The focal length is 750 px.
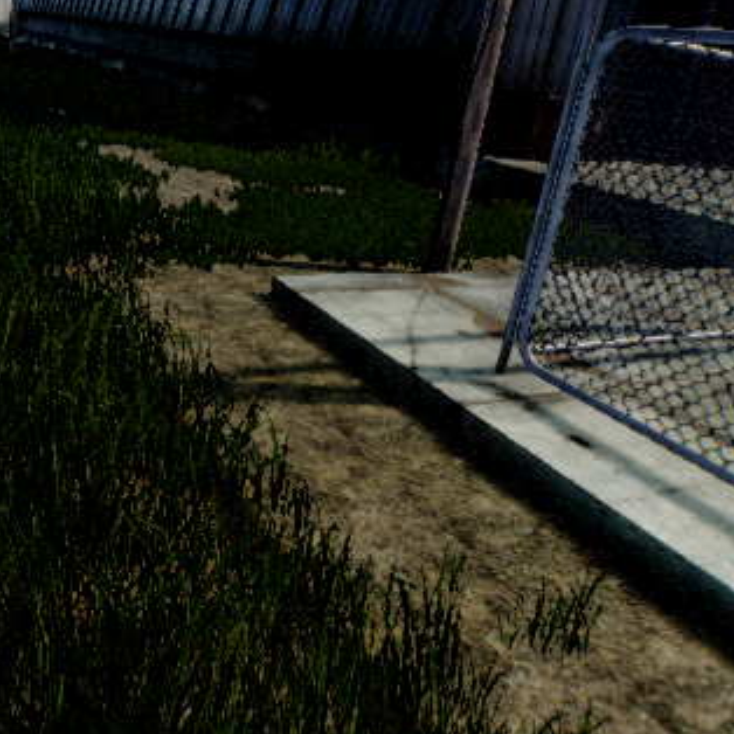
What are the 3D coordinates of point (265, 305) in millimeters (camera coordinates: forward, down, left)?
(6060, -527, 857)

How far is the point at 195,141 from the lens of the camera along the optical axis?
13214 millimetres

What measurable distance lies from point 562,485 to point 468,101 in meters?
4.41

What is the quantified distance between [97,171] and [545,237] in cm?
675

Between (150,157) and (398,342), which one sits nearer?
(398,342)

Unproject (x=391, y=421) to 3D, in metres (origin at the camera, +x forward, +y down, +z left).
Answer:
(4.56, 0.30, -0.11)

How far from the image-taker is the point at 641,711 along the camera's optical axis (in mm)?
2897

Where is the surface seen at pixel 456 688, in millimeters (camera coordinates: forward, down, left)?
(2686, 1050, -272)

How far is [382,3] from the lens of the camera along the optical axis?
16199 mm

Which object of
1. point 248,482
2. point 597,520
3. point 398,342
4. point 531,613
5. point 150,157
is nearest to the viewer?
point 531,613

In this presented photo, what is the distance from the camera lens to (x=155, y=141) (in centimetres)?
1257

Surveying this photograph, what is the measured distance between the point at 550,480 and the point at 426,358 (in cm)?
133

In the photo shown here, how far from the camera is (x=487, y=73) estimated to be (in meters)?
7.01

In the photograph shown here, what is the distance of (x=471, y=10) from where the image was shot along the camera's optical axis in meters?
14.1

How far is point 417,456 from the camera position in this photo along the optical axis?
13.9 feet

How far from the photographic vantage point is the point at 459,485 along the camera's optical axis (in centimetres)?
405

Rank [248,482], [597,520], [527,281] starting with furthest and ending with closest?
1. [527,281]
2. [597,520]
3. [248,482]

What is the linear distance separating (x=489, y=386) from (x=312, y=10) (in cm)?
1648

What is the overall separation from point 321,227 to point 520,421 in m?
4.63

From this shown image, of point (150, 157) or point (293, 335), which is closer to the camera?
point (293, 335)

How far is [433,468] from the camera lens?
4.15 m

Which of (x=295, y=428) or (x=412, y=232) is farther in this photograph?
(x=412, y=232)

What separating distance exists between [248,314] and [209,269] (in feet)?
3.34
